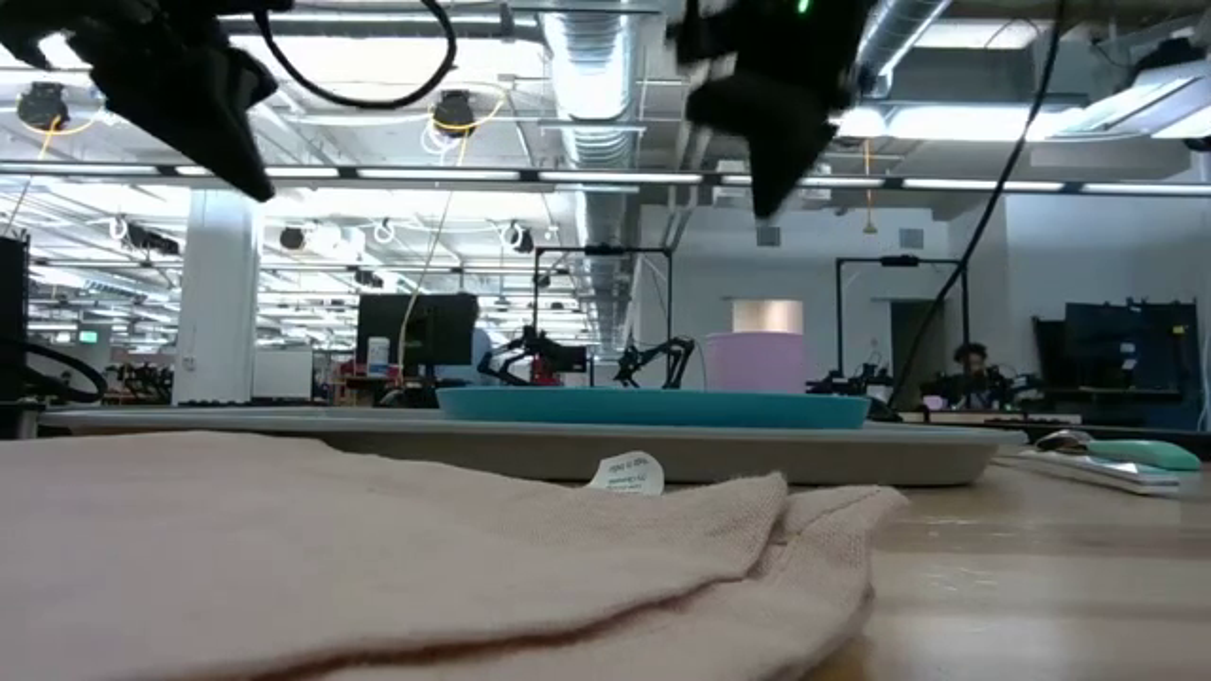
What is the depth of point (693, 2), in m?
0.350
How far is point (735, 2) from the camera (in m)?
0.356
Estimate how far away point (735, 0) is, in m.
0.356
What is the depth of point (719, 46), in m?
0.371
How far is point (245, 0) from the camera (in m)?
0.347
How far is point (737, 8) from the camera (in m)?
0.357
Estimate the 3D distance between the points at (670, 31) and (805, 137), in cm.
11.0
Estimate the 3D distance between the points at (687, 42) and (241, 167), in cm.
26.2
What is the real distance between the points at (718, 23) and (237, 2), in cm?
27.2
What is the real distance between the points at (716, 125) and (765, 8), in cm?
8.4
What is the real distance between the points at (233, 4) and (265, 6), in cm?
1.6
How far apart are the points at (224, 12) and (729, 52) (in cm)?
29.4
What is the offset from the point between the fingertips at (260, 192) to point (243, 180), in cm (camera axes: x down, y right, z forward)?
-0.4, -0.4, -0.9
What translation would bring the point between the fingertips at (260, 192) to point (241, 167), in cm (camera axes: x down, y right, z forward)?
-1.1, -0.4, -1.2
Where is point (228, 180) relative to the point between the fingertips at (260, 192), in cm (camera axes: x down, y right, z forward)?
-0.4, -1.1, -1.1
